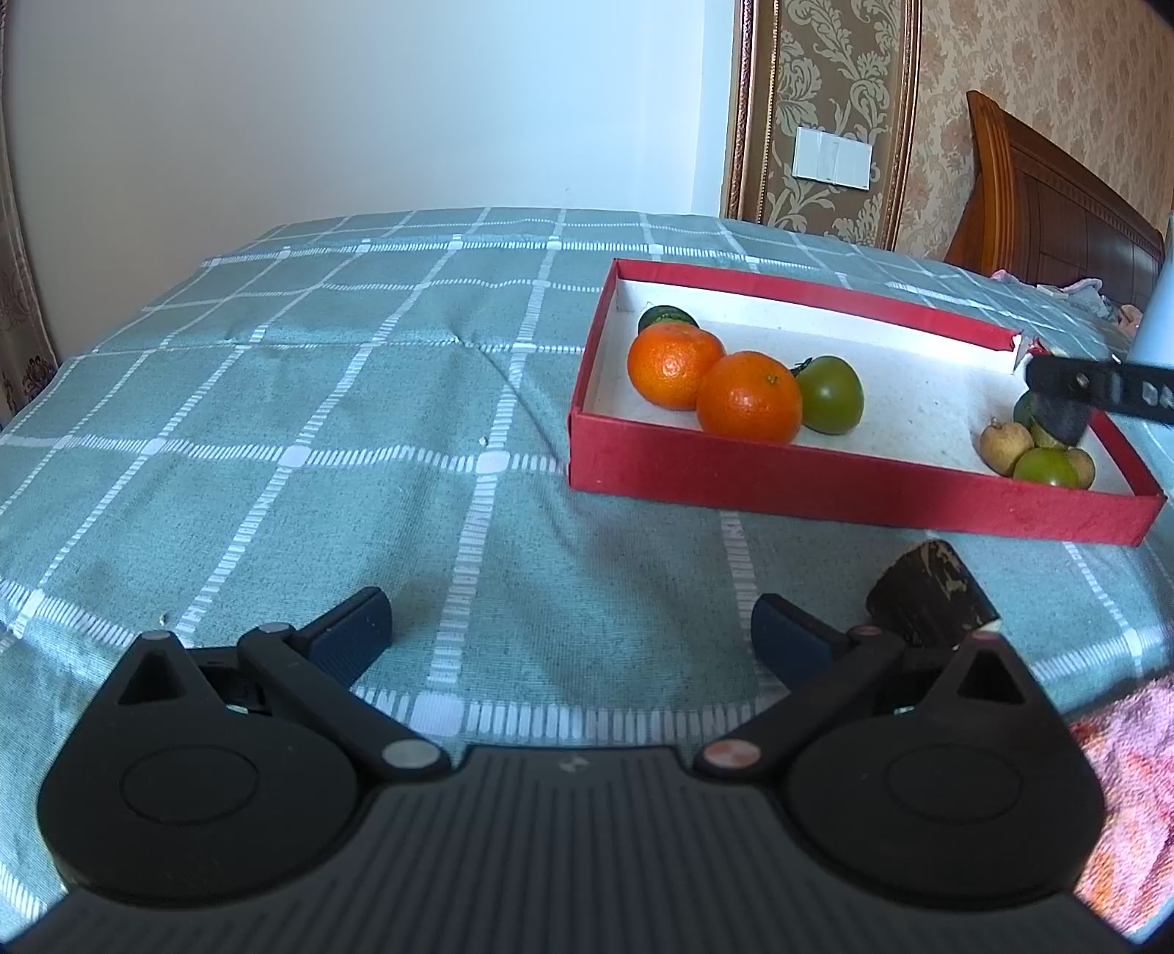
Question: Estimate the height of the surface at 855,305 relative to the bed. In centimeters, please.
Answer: 2.6

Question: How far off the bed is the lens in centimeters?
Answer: 13.0

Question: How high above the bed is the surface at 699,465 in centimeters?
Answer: 2.0

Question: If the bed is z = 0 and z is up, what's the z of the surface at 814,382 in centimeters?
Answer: 2.7

